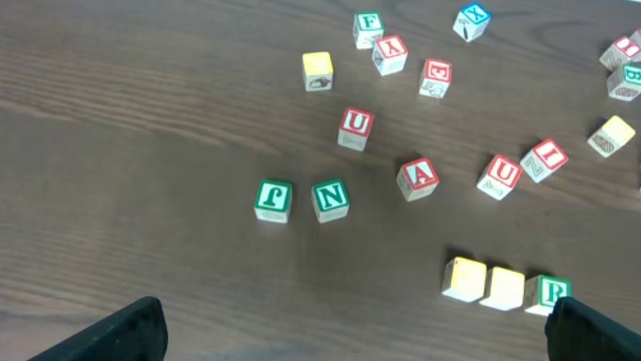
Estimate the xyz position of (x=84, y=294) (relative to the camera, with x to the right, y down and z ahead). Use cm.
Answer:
(-20.5, 9.9, 37.8)

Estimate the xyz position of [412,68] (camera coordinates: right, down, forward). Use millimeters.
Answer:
(112, -137, 497)

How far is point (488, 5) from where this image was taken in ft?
1.803

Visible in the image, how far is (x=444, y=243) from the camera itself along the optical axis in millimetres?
406

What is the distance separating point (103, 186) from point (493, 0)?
536 millimetres

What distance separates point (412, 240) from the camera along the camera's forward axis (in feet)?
1.330

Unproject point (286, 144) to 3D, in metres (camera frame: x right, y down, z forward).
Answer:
(-0.036, -0.038, 0.446)

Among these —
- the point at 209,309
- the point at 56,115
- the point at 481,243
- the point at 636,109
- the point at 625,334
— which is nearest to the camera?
the point at 625,334

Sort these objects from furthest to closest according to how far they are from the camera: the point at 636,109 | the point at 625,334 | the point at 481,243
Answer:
1. the point at 636,109
2. the point at 481,243
3. the point at 625,334

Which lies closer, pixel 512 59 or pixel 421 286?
pixel 421 286

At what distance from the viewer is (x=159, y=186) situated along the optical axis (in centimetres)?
42.2

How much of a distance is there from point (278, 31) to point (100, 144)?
0.785 ft

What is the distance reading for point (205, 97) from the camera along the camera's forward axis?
1.537 ft

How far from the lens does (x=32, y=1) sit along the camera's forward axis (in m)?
0.518

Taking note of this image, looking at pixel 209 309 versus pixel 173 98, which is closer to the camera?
pixel 209 309

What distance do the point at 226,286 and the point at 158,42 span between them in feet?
0.986

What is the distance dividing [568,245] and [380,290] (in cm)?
20.5

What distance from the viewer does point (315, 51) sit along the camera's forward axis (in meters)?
0.502

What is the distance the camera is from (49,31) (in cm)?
50.0

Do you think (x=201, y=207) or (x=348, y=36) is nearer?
(x=201, y=207)

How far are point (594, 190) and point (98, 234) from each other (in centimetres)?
51.2

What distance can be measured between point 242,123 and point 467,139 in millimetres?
250

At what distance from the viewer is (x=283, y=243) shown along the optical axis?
1.318 ft
